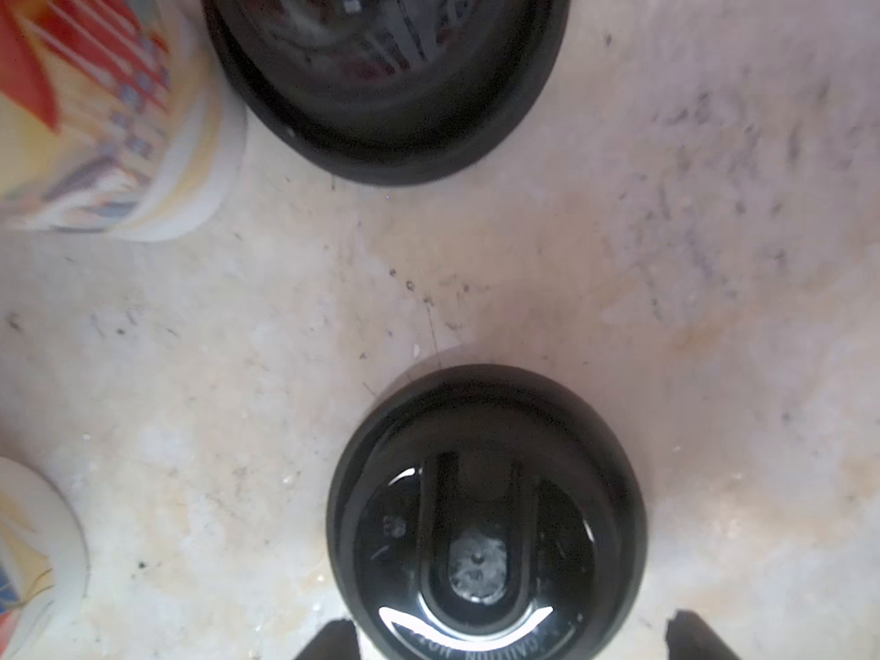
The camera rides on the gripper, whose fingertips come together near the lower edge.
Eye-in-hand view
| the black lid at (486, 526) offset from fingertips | 1 cm left, 1 cm up, 2 cm forward |
